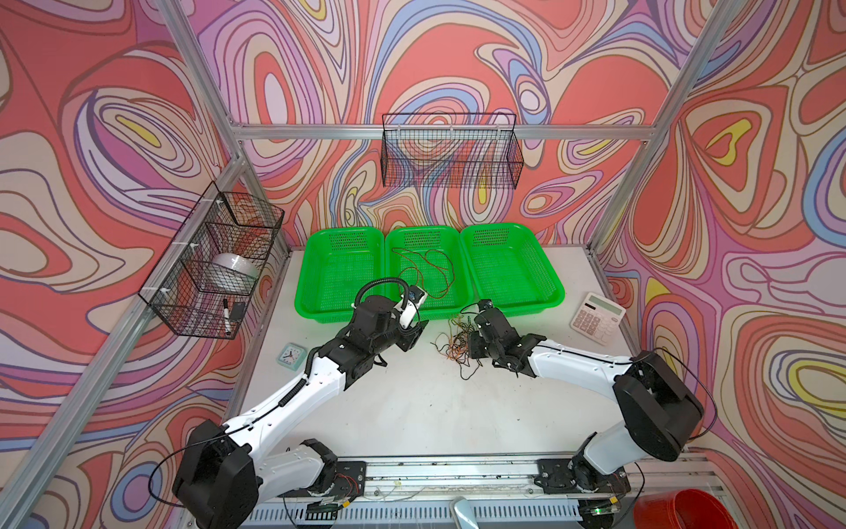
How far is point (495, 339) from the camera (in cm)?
71.2
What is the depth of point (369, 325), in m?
0.586
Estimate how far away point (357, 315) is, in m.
0.596
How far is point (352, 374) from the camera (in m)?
0.570
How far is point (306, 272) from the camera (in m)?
1.040
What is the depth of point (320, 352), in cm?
56.4
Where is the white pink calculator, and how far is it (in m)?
(592, 319), 1.018 m
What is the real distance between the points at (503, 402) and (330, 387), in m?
0.522
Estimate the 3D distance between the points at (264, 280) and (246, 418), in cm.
77.3
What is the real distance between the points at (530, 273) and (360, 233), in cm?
63.0
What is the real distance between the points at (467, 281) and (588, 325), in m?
0.400
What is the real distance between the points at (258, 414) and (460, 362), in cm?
58.5
